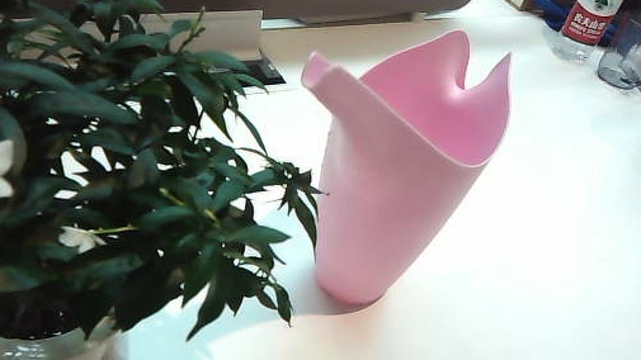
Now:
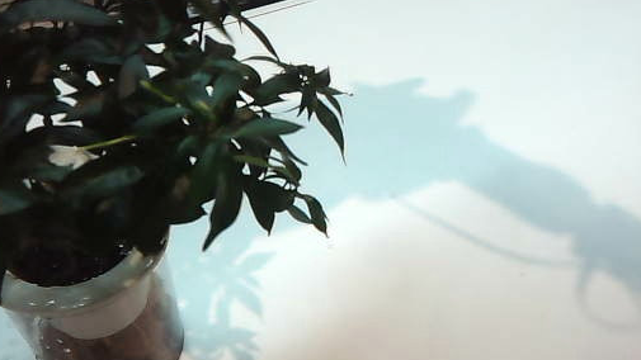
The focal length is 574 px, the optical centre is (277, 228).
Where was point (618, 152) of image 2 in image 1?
[558, 274]
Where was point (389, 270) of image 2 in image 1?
[338, 358]
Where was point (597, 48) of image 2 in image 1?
[547, 175]
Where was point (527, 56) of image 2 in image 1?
[485, 172]
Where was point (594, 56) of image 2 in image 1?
[544, 181]
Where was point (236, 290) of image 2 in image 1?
out of view
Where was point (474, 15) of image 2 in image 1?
hidden
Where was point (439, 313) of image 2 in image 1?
out of view
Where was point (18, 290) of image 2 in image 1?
out of view
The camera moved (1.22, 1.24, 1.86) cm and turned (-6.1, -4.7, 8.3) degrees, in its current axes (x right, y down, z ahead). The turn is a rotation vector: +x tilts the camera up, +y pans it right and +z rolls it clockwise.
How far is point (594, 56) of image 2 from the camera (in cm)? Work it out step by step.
In image 1: (544, 181)
Lens distortion: small
Without the rotation = (544, 181) rotated by (6.1, 4.7, -8.3) degrees = (594, 71)
Disparity in y = 71 − 56 = 15 px
Pixels from centre = 71 − 228 = -157 px
Depth = (focal length × move down − pixels from centre × move ahead) / disparity = (574 × 1.24 − (-157) × 1.86) / 15 = (711.76 − (-292.02)) / 15 = 1003.78 / 15 = 66.9 cm
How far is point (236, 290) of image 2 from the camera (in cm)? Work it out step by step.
In image 1: out of view, so can't triangulate
Depth ≈ 46.7 cm
